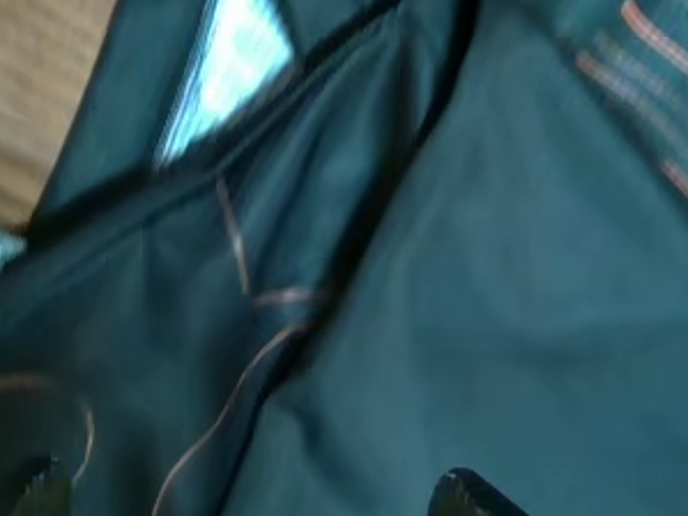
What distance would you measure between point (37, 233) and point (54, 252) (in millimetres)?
12

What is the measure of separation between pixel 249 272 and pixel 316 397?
31mm

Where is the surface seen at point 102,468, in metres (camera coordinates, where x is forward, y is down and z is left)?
(0.144, 0.042, 0.048)

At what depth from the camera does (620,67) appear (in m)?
0.17

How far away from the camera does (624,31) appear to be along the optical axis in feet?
0.55

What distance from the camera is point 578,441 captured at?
18.2 centimetres

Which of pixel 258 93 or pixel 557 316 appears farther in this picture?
pixel 557 316

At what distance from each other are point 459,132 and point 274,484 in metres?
0.08

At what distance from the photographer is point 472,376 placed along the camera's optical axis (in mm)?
172

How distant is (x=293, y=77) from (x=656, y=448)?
12.3 centimetres

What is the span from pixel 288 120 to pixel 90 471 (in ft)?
0.26

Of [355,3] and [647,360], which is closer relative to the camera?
[355,3]

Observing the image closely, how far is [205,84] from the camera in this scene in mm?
146

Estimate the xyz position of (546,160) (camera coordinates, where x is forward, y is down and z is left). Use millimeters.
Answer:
(164, -21, -42)

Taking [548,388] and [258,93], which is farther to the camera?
[548,388]

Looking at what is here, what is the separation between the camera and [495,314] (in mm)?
169

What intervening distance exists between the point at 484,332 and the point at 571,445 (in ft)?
0.12

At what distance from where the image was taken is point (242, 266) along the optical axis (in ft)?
0.49

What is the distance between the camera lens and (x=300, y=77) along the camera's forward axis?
0.15m

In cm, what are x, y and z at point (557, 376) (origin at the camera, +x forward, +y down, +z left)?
(17.8, 2.7, -4.8)

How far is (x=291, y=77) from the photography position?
0.15 metres
